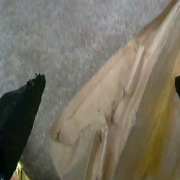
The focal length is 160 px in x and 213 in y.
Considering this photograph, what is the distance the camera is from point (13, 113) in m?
0.082

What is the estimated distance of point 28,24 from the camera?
8.77 inches

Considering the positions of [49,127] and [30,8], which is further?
[30,8]

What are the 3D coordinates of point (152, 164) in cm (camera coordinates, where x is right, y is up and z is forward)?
(5.5, -4.9, 14.1)

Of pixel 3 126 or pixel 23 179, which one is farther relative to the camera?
pixel 23 179

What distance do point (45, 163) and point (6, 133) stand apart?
0.091 metres

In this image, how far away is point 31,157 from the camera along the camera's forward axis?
16.3cm

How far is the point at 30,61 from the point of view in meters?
0.202

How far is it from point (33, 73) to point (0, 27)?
0.086 meters

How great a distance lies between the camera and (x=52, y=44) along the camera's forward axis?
204 millimetres

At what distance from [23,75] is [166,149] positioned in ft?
0.549

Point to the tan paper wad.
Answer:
[150, 100]

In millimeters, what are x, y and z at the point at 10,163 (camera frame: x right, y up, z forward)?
(-37, -26, 79)

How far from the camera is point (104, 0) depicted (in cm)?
21.3

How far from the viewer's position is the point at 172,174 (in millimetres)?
136

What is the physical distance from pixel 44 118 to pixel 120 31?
116 mm

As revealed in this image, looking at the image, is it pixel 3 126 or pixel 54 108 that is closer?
pixel 3 126

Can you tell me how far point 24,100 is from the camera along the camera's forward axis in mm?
95
